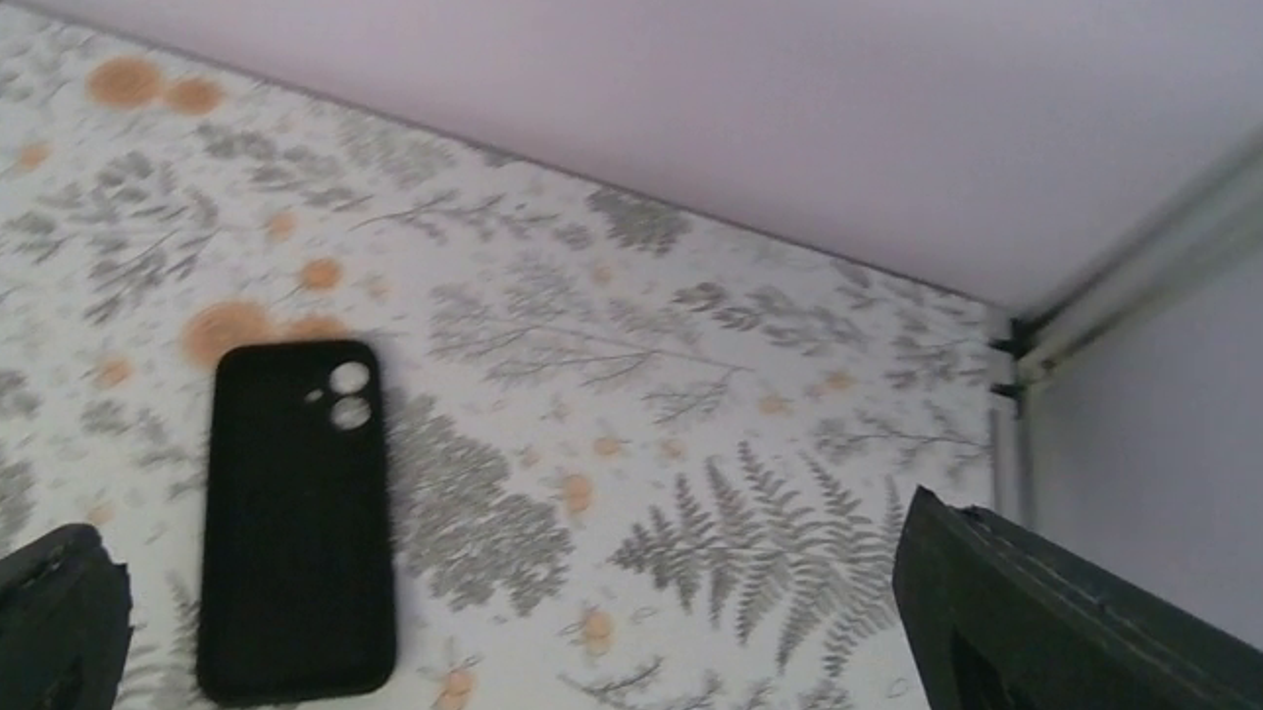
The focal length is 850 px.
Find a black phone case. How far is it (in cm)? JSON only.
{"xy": [297, 632], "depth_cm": 32.9}
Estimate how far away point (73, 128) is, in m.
0.456
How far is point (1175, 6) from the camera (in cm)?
31.8
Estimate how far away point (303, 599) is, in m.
0.337
